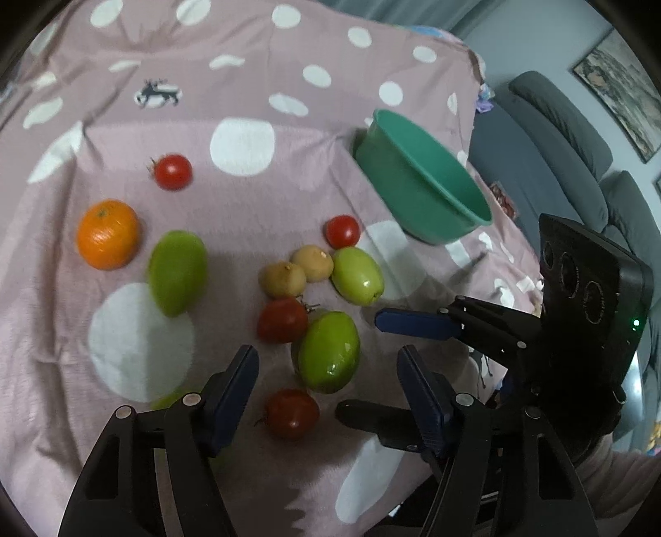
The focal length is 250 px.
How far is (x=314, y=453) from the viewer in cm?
11.5

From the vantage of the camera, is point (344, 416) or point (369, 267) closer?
point (344, 416)

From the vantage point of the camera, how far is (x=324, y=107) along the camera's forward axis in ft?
1.229

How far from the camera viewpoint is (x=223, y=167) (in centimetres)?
20.5

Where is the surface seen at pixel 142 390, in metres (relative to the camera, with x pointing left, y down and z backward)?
(0.100, 0.059, -0.101)

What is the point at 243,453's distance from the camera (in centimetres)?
11.0

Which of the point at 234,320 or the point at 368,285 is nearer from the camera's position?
the point at 234,320

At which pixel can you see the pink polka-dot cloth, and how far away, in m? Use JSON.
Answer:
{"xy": [248, 95], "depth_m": 0.286}

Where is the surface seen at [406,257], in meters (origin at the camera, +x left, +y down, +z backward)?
(-0.068, -0.021, -0.212)

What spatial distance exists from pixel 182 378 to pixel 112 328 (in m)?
0.052

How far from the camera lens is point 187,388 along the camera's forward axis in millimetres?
116

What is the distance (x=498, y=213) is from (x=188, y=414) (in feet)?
2.626

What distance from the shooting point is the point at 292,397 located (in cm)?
12.2

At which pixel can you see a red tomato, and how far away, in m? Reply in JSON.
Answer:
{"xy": [291, 413], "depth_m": 0.116}

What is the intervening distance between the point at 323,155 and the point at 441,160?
0.222 metres

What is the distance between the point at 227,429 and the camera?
0.066 metres

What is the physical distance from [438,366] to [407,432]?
107 mm

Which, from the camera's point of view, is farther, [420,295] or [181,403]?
[420,295]

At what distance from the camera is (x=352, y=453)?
112 millimetres

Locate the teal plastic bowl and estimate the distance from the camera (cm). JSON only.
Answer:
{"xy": [450, 215], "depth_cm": 23.4}
